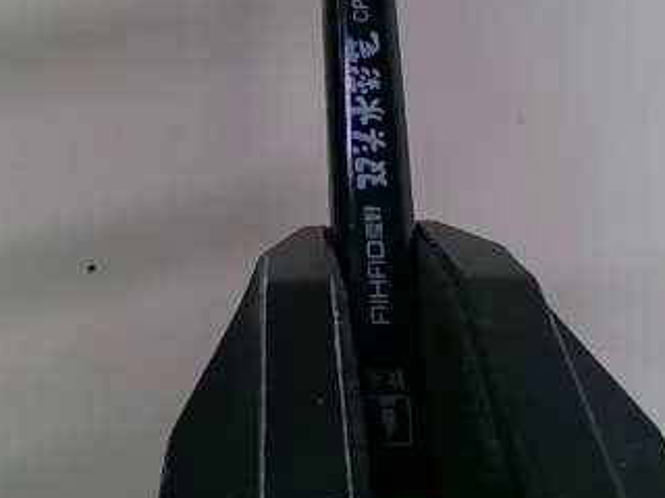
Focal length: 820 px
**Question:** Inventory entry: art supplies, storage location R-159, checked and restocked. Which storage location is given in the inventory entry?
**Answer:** The storage location is R-159.

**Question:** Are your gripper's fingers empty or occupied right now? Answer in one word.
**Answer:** Occupied

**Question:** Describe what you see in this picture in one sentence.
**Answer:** A slim black marker with pale Chinese lettering and the brand name AIHAO is held between two dark gripper fingers in front of a pale surface.

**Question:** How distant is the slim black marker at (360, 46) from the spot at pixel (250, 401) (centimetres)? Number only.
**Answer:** 4.9

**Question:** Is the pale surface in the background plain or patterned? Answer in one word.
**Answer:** Plain

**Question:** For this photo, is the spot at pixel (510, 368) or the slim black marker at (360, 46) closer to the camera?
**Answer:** spot at pixel (510, 368)

